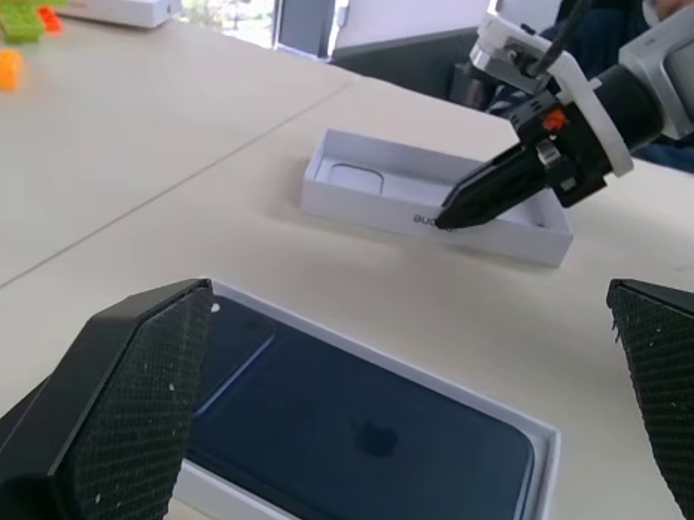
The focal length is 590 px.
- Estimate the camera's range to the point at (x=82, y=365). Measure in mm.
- About 69 millimetres
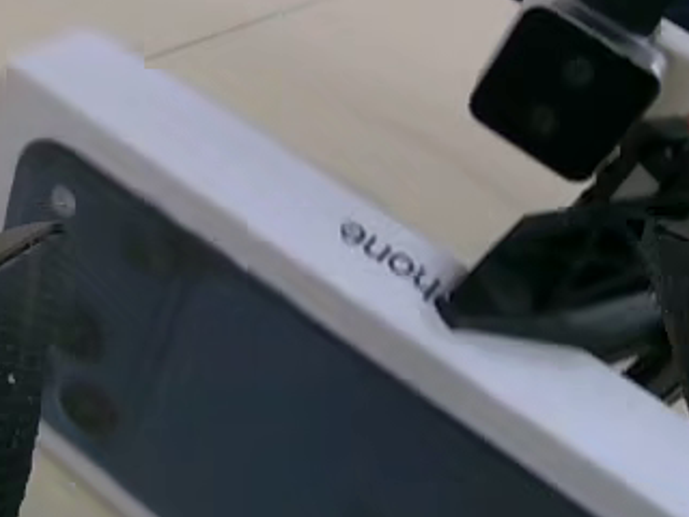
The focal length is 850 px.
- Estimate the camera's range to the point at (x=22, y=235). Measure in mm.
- About 91 millimetres
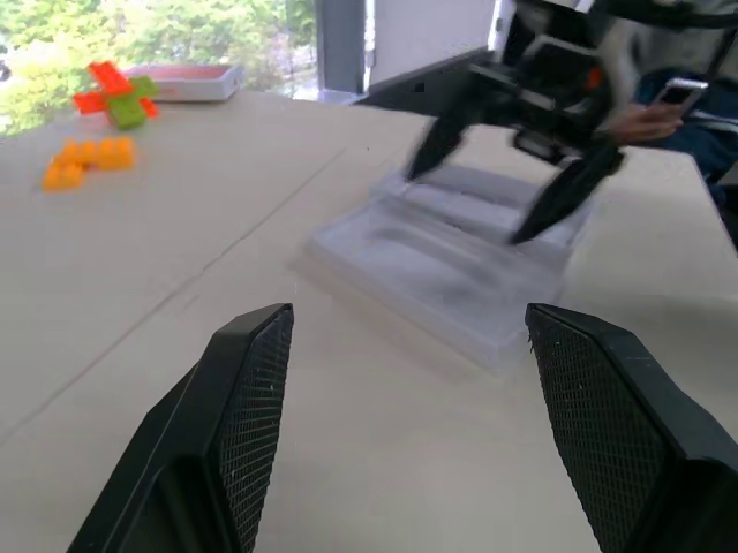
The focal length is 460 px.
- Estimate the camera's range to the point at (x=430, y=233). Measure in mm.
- About 373 millimetres
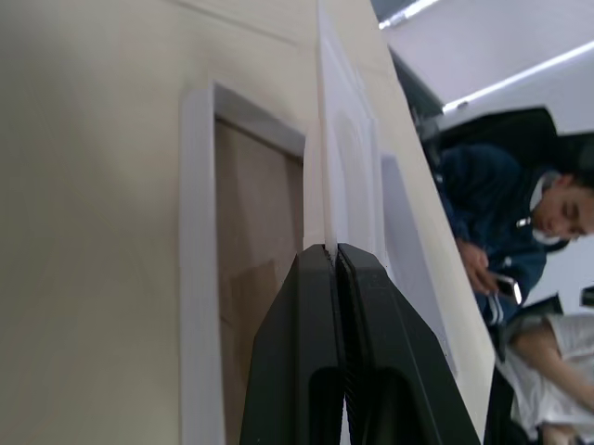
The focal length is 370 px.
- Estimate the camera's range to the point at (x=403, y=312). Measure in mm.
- About 69 millimetres
